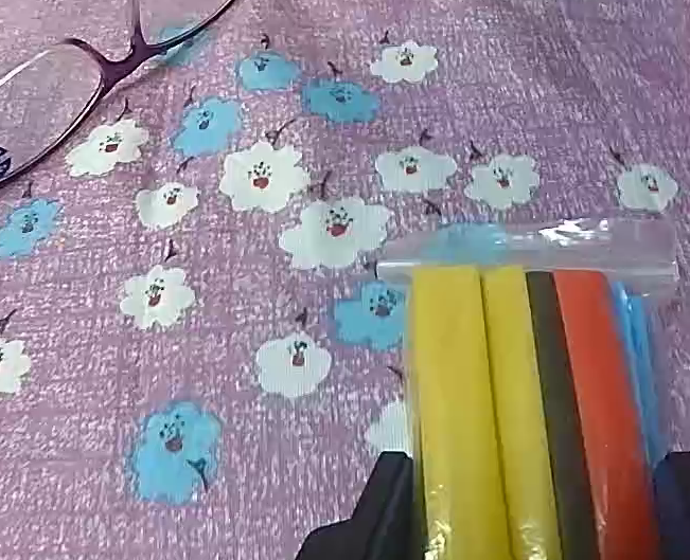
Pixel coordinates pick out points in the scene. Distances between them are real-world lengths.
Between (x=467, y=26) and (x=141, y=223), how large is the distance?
4.84 inches

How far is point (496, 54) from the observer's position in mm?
198

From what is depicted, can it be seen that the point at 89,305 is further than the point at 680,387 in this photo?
Yes

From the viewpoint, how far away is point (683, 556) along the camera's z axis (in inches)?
3.26

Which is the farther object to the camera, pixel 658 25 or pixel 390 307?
pixel 658 25

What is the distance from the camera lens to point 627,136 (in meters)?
0.174

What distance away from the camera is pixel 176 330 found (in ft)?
0.506

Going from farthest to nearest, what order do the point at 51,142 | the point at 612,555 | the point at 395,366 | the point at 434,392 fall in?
the point at 51,142
the point at 395,366
the point at 434,392
the point at 612,555

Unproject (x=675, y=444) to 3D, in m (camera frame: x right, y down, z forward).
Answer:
(0.070, 0.036, 0.124)

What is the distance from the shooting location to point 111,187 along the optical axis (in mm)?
183

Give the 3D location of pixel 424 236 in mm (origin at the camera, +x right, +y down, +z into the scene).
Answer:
(20, -11, 162)

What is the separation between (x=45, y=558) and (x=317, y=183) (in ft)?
0.381

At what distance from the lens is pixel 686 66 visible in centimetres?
19.1

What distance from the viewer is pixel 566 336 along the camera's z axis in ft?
0.401

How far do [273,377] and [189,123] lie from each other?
90mm

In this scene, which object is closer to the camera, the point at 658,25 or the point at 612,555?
the point at 612,555

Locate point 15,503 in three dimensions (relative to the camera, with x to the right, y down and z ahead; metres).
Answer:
(-0.081, 0.049, 0.134)

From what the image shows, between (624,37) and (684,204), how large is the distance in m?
0.077

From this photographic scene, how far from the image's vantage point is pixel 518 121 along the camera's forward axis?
0.181 meters

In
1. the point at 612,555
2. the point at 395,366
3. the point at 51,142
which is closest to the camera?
the point at 612,555

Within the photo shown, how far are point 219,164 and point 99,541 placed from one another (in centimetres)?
10.4

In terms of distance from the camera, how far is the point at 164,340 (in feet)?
0.503

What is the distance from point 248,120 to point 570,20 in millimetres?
116
